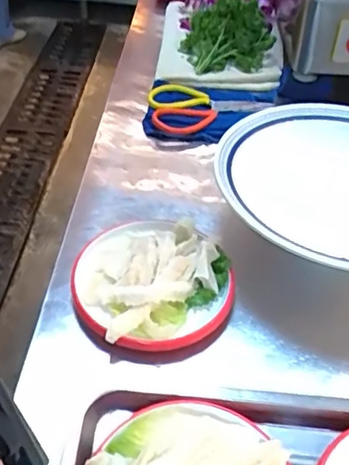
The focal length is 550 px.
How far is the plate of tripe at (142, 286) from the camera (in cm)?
59.3
